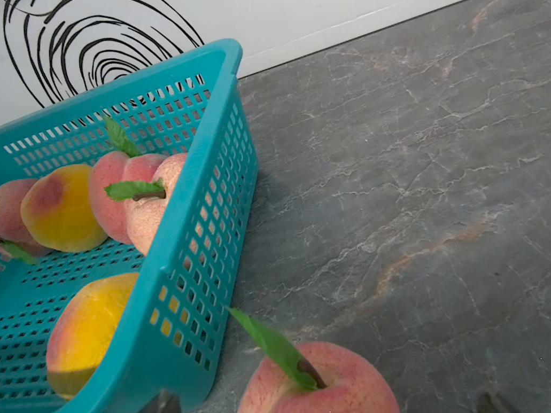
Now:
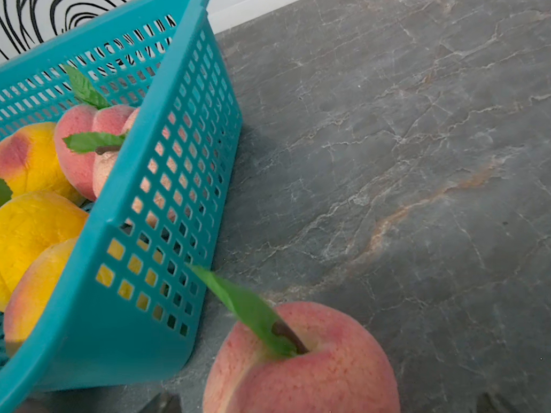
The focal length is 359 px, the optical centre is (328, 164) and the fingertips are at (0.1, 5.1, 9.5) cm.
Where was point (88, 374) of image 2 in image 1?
[132, 404]
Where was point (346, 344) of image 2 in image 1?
[359, 380]
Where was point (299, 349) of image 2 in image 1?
[319, 384]
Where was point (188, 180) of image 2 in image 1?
[215, 226]
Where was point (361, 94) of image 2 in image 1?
[367, 147]
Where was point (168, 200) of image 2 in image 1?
[200, 245]
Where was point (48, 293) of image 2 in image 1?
[106, 331]
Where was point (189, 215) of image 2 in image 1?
[215, 258]
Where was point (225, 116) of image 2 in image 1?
[245, 165]
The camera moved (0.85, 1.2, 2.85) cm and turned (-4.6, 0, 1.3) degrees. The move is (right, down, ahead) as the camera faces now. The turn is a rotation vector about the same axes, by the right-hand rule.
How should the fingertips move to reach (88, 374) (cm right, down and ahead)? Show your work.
In image 1: (132, 404)
Lens distortion: small
Without the rotation = (132, 404) rotated by (4.6, 0, -1.3) degrees = (146, 368)
Shift in x = 146 - 88 = 58 px
Pixels from centre = 146 - 328 = -182 px
Depth = (focal length * move right - pixels from centre * move ahead) / shift = (359 * 0.85 - (-182) * 2.85) / 58 = (305.15 - (-518.7)) / 58 = 823.85 / 58 = 14.2 cm
Right of the camera: about -9.5 cm
Down from the camera: about 7.8 cm
Offset = (right, down, depth) - fingertips = (-9.5, 7.8, 14.2) - (0.1, 5.1, 9.5) = (-9.6, 2.7, 4.7) cm
Between the fingers? no
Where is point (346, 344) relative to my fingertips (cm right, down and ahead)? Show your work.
In image 1: (359, 380)
Lens distortion: small
Without the rotation = (359, 380) rotated by (4.6, 0, -1.3) degrees = (362, 342)
Shift in x = 362 - 346 = 16 px
Pixels from centre = 362 - 328 = 34 px
Depth = (focal length * move right - pixels from centre * move ahead) / shift = (359 * 0.85 - 34 * 2.85) / 16 = (305.15 - 96.9) / 16 = 208.25 / 16 = 13.0 cm
Right of the camera: about 0.6 cm
Down from the camera: about 6.1 cm
Offset = (right, down, depth) - fingertips = (0.6, 6.1, 13.0) - (0.1, 5.1, 9.5) = (0.5, 1.0, 3.5) cm
Between the fingers? no
